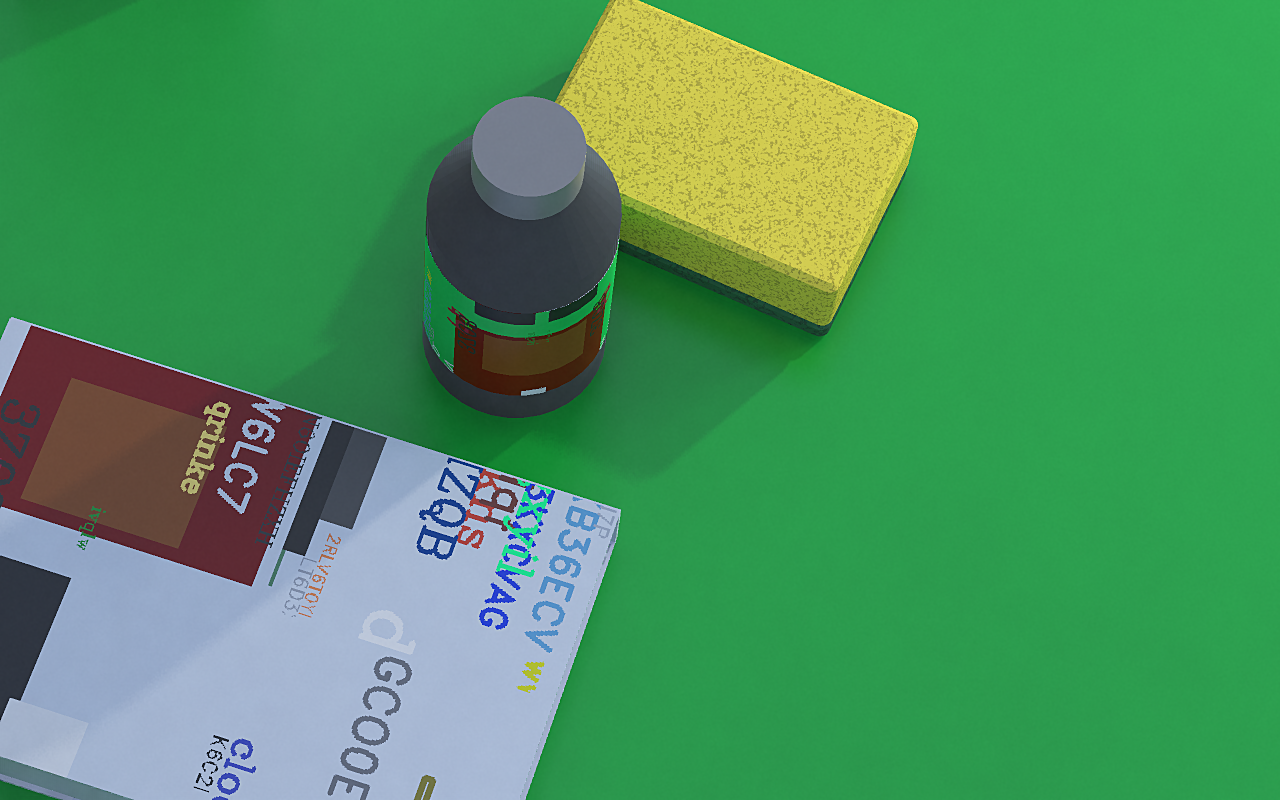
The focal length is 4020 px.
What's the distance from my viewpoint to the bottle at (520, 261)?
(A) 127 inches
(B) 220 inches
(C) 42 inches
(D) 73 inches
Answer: C
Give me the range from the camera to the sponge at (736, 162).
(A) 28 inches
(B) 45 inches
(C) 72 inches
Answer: B
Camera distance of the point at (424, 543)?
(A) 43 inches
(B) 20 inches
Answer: A
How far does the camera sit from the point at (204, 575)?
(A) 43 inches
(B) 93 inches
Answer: A
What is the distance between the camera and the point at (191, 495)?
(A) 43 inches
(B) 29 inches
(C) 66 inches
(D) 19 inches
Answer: A
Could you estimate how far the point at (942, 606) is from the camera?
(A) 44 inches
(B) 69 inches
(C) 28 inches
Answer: A
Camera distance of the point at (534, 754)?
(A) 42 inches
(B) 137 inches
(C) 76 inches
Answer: A
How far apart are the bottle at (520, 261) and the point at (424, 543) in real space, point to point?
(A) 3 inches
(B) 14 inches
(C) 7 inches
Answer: A
